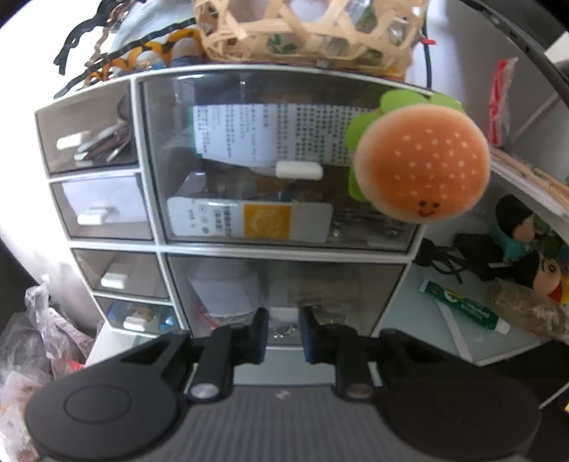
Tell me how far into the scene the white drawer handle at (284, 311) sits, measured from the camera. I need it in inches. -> 6.4
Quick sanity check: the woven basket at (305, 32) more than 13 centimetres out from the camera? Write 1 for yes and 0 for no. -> 0
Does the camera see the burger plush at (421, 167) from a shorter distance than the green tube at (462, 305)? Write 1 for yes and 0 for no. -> 1
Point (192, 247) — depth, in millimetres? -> 131
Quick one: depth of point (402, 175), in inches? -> 3.1
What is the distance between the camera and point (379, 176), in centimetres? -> 8.1
